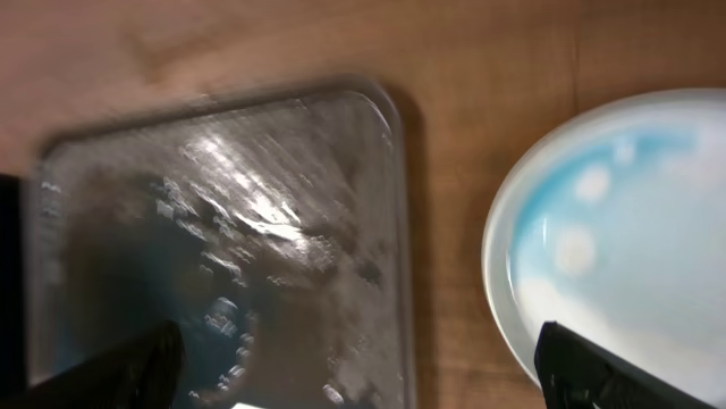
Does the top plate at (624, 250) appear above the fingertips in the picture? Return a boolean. true
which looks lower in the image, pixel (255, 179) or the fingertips the fingertips
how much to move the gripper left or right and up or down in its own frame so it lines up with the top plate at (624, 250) right by 15.8 cm; down by 4.5 cm
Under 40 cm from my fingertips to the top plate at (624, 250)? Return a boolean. true
